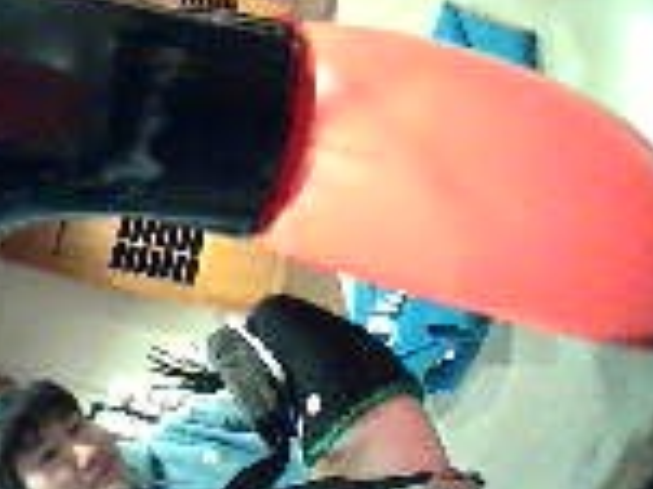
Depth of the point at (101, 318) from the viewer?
roughly 2.877 meters
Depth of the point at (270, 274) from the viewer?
roughly 3.350 meters
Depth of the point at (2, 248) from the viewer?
roughly 2.362 meters
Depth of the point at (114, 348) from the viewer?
roughly 2.896 meters
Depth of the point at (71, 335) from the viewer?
roughly 2.738 meters
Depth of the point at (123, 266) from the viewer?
roughly 2.865 meters
